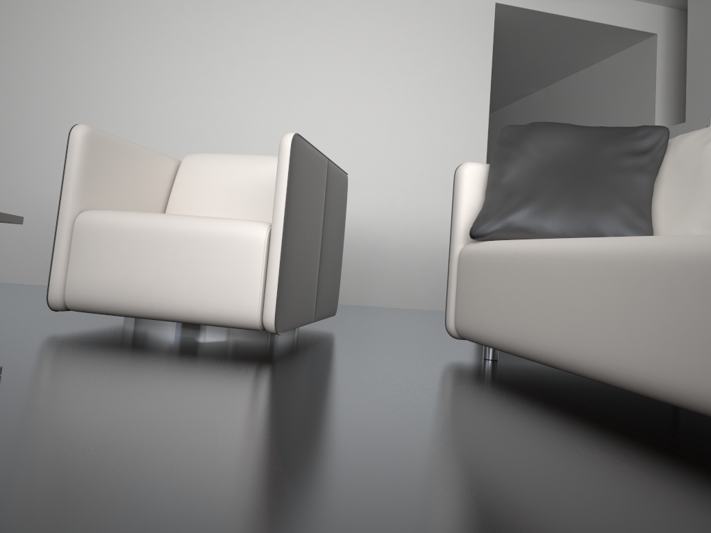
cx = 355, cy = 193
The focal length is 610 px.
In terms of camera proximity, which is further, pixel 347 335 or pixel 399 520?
pixel 347 335

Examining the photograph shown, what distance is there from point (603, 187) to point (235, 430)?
137 cm

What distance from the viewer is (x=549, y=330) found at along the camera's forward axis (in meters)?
1.51

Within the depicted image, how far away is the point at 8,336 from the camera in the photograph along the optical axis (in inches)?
66.3

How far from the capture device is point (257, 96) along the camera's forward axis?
4016 millimetres

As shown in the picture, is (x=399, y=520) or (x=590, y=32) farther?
(x=590, y=32)

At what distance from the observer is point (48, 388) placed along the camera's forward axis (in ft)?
3.71

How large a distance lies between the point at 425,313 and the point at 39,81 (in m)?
2.76

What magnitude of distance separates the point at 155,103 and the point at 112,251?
216 cm

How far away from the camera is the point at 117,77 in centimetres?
381

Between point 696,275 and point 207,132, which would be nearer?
point 696,275

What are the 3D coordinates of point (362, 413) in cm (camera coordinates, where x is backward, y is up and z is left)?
(-114, -41, -1)

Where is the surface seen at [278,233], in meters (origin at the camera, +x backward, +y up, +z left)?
(-1.80, -0.12, 0.23)

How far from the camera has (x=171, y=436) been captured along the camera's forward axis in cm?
90

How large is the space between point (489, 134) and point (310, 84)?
4.02 meters

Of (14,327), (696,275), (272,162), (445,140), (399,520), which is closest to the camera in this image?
(399,520)

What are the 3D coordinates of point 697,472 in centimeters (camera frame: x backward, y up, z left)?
(-94, -43, -52)

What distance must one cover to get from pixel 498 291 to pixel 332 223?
2.67ft

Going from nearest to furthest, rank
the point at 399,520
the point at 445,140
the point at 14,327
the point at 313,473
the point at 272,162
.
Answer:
the point at 399,520 < the point at 313,473 < the point at 14,327 < the point at 272,162 < the point at 445,140

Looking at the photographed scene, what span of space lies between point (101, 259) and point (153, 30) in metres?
2.41

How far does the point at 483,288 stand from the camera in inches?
72.7

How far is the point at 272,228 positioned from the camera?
182 cm

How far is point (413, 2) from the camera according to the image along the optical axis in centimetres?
434
